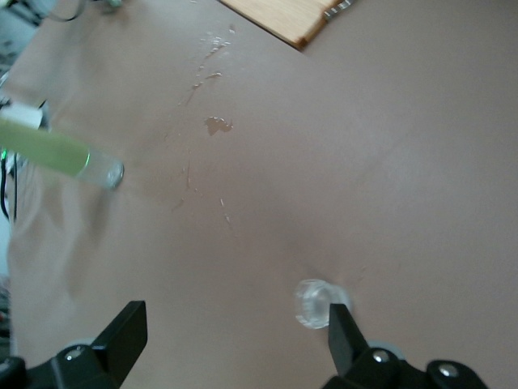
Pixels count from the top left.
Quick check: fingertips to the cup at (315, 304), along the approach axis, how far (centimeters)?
roughly 20.7 cm
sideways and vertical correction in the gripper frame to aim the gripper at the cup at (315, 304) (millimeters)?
right 79 mm, down 97 mm
